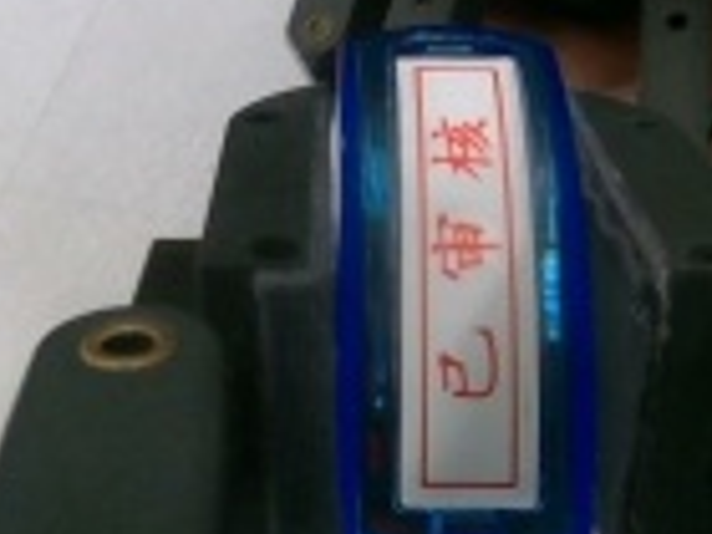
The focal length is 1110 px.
distance from camera to the spot at pixel (195, 200)	34 cm
viewer distance to the spot at pixel (587, 389)	9 cm
depth of the spot at pixel (317, 333)	8 cm
which nearer the spot at pixel (506, 516) vs the spot at pixel (58, 236)	the spot at pixel (506, 516)
